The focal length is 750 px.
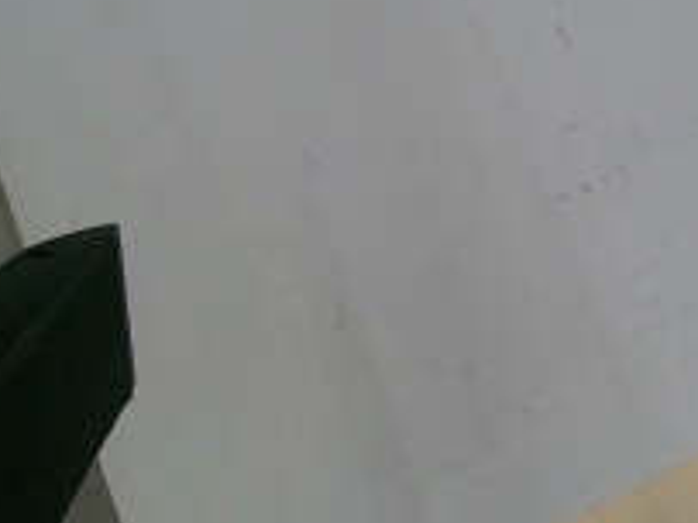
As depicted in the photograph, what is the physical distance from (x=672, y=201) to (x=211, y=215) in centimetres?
19.2

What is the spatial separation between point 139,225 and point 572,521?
202 mm

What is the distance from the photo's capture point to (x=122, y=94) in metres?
0.294

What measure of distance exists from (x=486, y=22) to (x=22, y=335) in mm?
281

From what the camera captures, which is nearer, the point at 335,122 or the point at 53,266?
the point at 53,266

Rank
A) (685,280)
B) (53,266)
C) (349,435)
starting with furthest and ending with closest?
(685,280) > (349,435) > (53,266)

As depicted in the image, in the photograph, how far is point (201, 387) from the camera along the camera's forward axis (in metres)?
0.282

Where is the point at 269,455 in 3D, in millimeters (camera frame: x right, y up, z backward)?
(-29, -71, -282)

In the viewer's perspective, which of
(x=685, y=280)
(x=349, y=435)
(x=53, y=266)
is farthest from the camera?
(x=685, y=280)

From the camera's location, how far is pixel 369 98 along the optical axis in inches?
12.01

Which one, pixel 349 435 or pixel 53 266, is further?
pixel 349 435

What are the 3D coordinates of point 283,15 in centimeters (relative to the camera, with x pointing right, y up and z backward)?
(-2.7, 10.2, -30.6)

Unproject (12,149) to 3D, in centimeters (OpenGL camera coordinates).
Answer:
(-12.9, 4.3, -28.7)

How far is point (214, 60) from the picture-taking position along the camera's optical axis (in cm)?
30.0

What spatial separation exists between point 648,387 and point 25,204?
0.254m

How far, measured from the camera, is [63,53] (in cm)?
29.4

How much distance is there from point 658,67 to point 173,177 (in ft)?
0.702

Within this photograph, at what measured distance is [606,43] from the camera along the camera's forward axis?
0.321 metres

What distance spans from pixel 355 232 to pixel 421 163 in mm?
40

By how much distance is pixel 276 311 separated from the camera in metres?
0.289

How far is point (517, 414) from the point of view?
29.3 centimetres

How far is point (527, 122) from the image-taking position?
0.311 m

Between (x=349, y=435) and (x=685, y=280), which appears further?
(x=685, y=280)
